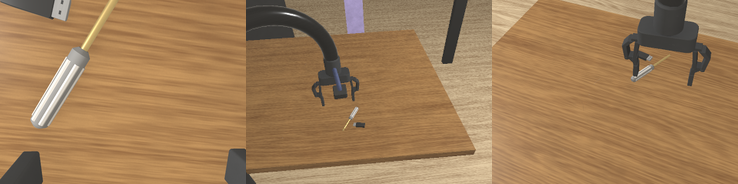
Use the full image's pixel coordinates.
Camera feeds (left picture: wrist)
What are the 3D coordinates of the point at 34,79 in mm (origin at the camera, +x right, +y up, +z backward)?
(-62, 9, -127)

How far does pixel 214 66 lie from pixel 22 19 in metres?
0.134

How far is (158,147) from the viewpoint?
0.474 feet

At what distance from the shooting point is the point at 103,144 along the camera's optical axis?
0.464 ft

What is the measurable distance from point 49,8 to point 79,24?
0.067 feet

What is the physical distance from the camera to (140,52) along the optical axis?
0.127m

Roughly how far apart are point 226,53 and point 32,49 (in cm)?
13.3

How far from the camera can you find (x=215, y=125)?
0.469ft

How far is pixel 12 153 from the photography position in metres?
0.139

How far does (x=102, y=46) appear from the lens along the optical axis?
12.4 centimetres

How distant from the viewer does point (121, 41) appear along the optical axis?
0.124 metres

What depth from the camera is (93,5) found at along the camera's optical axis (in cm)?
11.8

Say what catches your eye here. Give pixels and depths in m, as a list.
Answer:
- screwdriver (67, 75): 0.114 m

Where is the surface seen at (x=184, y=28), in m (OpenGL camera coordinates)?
(0.041, 0.043, -0.125)
